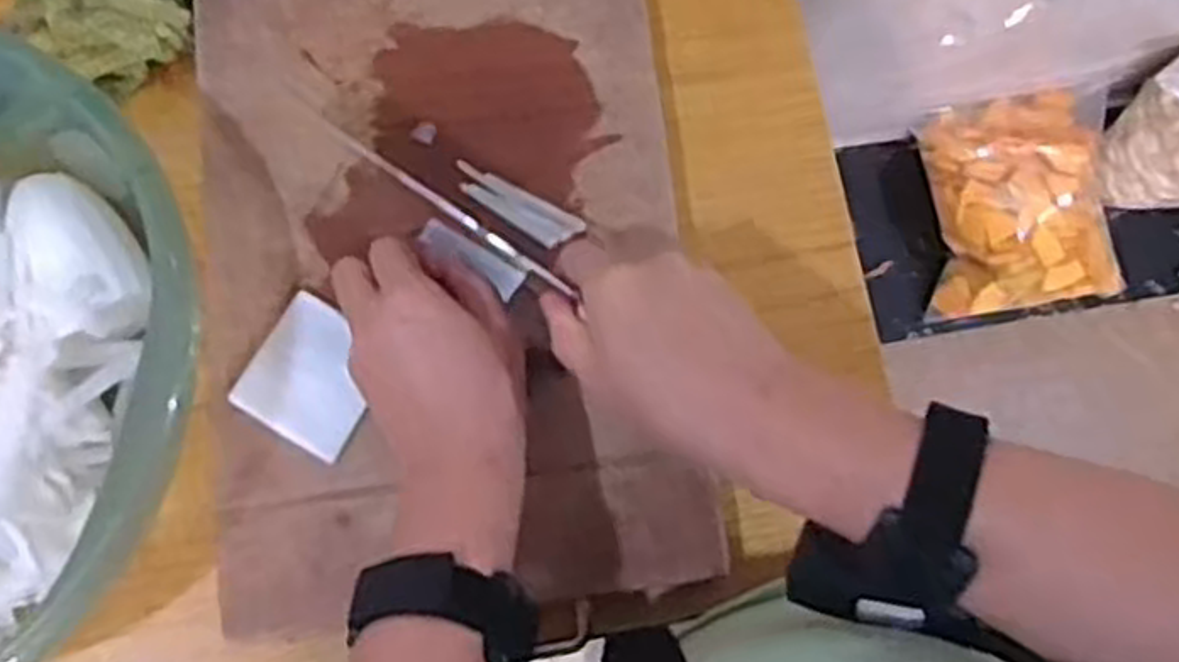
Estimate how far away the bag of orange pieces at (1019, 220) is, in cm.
130.7
